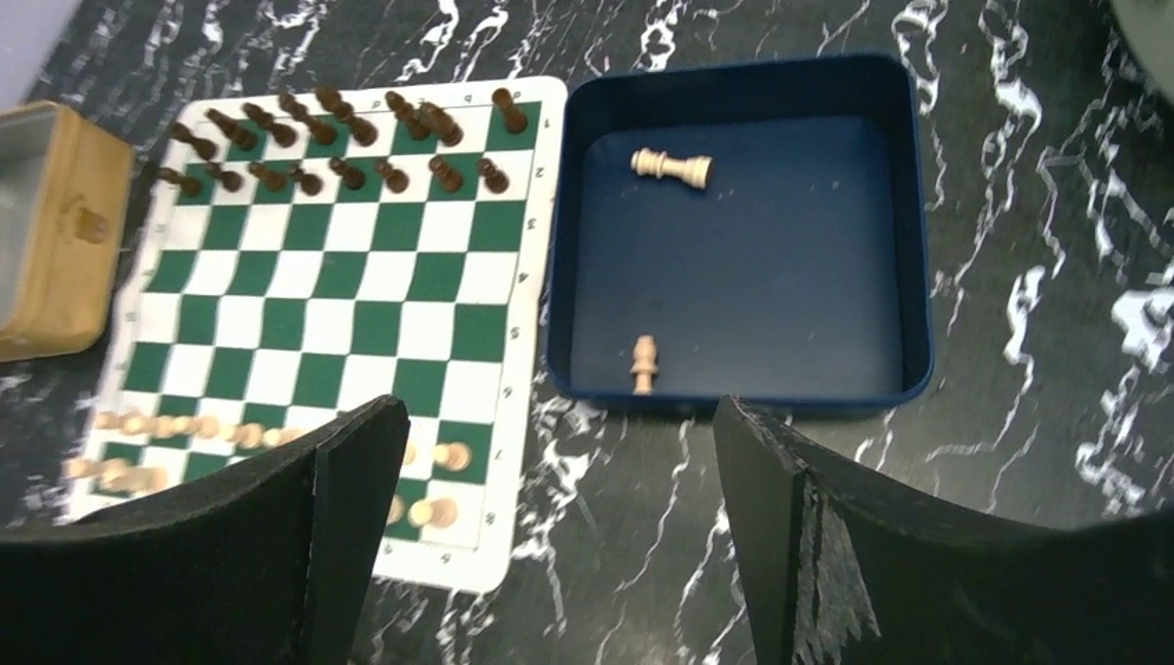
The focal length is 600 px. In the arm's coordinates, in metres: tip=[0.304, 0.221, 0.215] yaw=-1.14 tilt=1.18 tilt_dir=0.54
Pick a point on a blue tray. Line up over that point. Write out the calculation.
Blue tray: at (764, 270)
Going straight down, the gripper lands at: (661, 471)
Error right in the image ≈ 0.065 m
Error up in the image ≈ 0.112 m
Image right, in the arm's axes = (cos(yaw), sin(yaw)) = (cos(-1.14), sin(-1.14)) = (0.418, -0.909)
Image up, in the arm's axes = (-sin(yaw), cos(yaw)) = (0.909, 0.418)
Move = error right × image right + error up × image up = 0.065 × (0.418, -0.909) + 0.112 × (0.909, 0.418) = (0.129, -0.012) m
Target = tip + move = (0.304, 0.221) + (0.129, -0.012) = (0.433, 0.209) m
Distance to move = √(0.129² + (-0.012)²) = 0.130 m
Already lined up (within 0.02 m)? 0.130 ≥ 0.02, so no
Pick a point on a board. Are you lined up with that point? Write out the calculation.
Board: at (308, 304)
Going straight down, the gripper lands at: (661, 471)
Error right in the image ≈ -0.238 m
Error up in the image ≈ 0.118 m
Image right, in the arm's axes = (cos(yaw), sin(yaw)) = (cos(-1.14), sin(-1.14)) = (0.418, -0.909)
Image up, in the arm's axes = (-sin(yaw), cos(yaw)) = (0.909, 0.418)
Move = error right × image right + error up × image up = -0.238 × (0.418, -0.909) + 0.118 × (0.909, 0.418) = (0.008, 0.266) m
Target = tip + move = (0.304, 0.221) + (0.008, 0.266) = (0.312, 0.487) m
Distance to move = √(0.008² + 0.266²) = 0.266 m
Lined up (within 0.02 m)? 0.266 ≥ 0.02, so no
